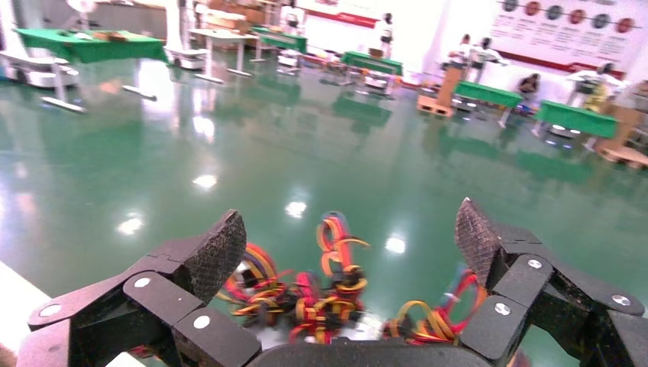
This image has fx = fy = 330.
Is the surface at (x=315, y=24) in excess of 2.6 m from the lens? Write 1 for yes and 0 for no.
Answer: 1
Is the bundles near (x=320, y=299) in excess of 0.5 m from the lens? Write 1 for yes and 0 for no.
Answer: 0
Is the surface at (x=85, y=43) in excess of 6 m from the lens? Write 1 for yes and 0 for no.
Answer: 0
